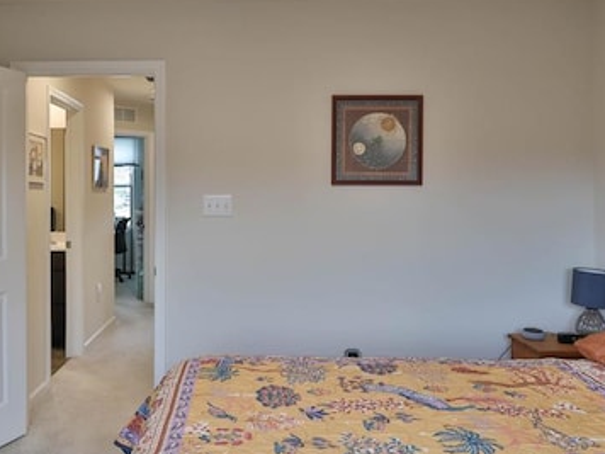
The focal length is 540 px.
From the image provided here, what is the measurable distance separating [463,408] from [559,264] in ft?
5.85

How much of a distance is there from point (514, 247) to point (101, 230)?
3.46 m

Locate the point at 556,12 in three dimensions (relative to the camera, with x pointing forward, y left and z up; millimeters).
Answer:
(3173, -1359, 1179)

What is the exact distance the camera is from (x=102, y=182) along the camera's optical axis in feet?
16.0

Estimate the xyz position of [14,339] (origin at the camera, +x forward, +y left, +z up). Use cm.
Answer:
(276, 158, -62)

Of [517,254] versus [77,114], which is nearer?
[517,254]

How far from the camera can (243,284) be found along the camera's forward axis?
3067 mm

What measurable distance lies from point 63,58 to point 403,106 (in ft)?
6.35

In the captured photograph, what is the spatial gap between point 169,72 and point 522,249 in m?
2.21

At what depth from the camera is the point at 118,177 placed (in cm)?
771

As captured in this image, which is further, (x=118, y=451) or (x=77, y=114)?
(x=77, y=114)

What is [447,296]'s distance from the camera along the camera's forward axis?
10.6ft

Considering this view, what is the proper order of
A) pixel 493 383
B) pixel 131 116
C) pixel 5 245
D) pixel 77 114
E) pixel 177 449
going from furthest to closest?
pixel 131 116, pixel 77 114, pixel 5 245, pixel 493 383, pixel 177 449

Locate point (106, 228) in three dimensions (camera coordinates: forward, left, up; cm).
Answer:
(506, 193, -2)

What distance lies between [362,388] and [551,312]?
5.89ft

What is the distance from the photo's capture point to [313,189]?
10.1ft

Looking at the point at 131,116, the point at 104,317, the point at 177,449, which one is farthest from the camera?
the point at 131,116

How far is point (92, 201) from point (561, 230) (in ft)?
11.5

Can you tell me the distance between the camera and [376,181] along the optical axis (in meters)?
3.12

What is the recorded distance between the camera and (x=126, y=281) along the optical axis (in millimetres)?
7721

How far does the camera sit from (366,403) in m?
1.78

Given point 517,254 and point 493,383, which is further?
point 517,254

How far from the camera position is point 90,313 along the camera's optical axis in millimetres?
4581
